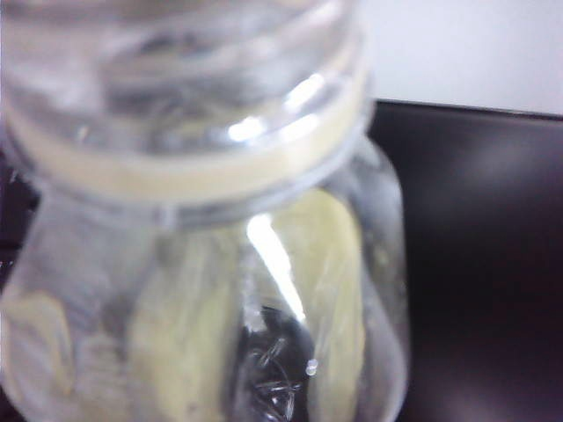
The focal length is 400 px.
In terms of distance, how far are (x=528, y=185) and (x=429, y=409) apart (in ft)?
0.375

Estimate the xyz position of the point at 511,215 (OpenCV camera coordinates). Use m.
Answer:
(0.106, 0.003, 0.190)

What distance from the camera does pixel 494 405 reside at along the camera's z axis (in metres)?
0.178

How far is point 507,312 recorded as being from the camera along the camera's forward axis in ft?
0.603

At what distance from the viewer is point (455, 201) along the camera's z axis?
7.70 inches

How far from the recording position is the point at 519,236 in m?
0.188

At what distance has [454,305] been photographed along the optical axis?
0.188 meters

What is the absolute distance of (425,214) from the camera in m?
0.197

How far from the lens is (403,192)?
201 millimetres

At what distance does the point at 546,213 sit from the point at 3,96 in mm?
289

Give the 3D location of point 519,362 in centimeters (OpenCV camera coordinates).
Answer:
(10.4, 6.8, 17.9)

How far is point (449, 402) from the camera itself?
18.1cm

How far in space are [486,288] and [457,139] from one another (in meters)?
0.074

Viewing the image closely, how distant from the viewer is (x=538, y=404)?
17.5cm

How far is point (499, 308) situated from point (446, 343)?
2.9cm

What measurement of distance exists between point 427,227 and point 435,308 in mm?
38

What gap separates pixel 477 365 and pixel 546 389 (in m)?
0.030

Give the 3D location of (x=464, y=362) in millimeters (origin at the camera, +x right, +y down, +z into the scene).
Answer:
(81, 70, 183)
